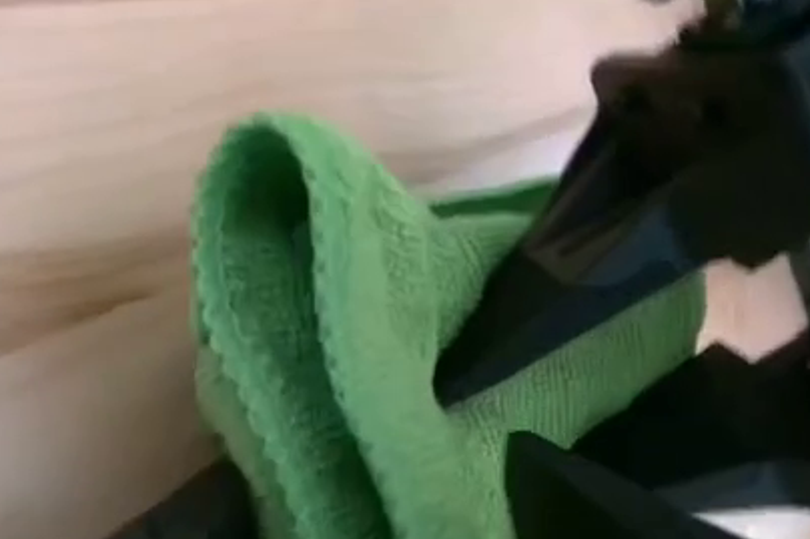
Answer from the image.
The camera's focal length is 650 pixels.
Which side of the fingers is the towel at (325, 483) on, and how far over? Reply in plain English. The off-center distance of the towel at (325, 483) from the gripper centerline is 1.1 cm to the left.
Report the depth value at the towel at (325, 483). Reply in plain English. The depth at the towel at (325, 483) is 8.9 cm.
